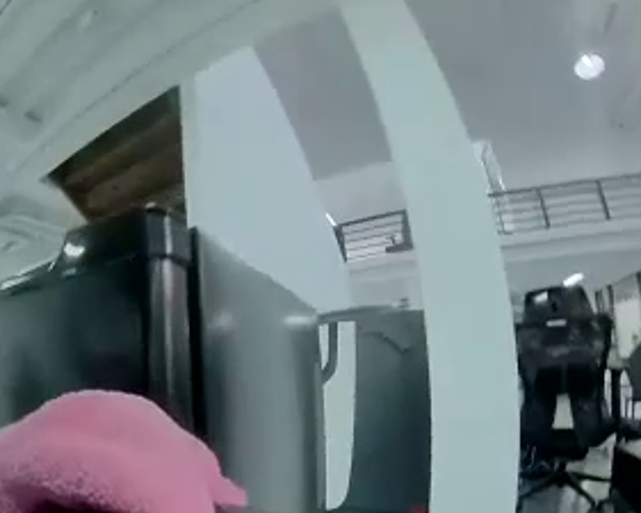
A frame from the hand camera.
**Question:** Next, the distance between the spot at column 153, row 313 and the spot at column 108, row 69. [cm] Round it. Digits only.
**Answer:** 211

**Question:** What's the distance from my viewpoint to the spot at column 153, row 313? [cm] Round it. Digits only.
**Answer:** 14

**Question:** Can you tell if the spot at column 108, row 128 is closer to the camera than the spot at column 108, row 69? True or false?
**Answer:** False

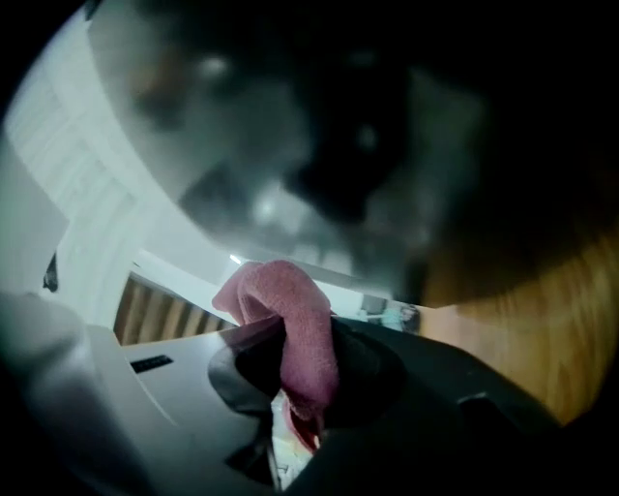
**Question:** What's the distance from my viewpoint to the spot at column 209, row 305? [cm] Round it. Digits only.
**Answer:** 83

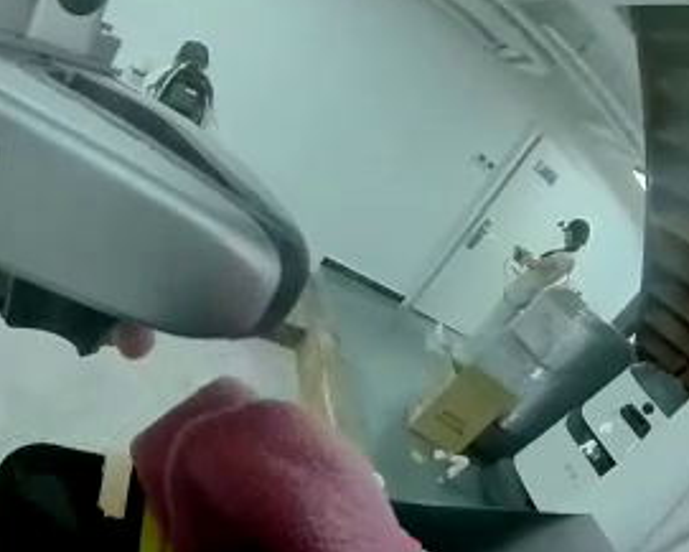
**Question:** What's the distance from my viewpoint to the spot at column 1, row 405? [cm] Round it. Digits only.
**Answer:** 115

